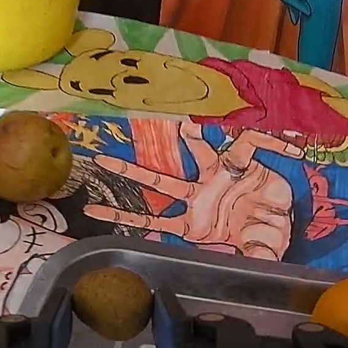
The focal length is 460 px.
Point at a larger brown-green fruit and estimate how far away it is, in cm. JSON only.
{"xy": [23, 156], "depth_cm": 24.0}
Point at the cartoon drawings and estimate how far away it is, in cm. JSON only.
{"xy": [231, 192], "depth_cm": 26.9}
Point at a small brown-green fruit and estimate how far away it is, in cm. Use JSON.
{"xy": [111, 303], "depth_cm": 14.2}
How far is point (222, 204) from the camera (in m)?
0.265
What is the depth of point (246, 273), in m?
0.217
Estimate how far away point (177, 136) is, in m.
0.296
